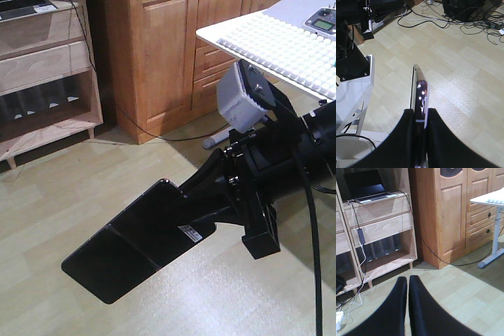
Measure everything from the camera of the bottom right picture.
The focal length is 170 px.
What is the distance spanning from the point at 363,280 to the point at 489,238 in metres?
1.536

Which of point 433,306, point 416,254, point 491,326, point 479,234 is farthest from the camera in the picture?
point 479,234

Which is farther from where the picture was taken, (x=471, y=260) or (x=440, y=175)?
(x=471, y=260)

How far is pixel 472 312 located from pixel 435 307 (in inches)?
51.51

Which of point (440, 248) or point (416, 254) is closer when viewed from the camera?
point (440, 248)

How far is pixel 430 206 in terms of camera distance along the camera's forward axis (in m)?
1.479

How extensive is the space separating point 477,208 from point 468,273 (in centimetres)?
67.3

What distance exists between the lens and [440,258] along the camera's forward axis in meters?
1.716

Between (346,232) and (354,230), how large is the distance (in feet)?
0.199

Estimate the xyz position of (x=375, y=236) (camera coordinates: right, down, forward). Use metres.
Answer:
(-0.378, -0.127, 1.432)

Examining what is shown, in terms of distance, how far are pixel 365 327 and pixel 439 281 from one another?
5.113 ft

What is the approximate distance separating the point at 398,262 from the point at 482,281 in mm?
792

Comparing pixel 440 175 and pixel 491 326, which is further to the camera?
pixel 440 175

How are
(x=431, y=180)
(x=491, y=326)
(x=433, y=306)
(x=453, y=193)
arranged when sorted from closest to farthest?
1. (x=433, y=306)
2. (x=491, y=326)
3. (x=431, y=180)
4. (x=453, y=193)

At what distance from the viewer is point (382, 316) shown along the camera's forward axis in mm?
74

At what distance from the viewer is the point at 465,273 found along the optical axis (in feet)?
5.466

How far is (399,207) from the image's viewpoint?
4.839 feet

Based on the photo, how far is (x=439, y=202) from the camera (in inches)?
56.75

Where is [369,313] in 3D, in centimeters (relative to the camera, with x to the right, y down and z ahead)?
(-39.5, 47.8, 135.7)

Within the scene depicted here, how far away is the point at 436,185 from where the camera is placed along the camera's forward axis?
1.363 metres

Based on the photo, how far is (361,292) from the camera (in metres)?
1.581

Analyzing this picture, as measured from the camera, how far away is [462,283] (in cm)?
155.6

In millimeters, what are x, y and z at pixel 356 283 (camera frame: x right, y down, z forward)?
(-550, 275, 1487)
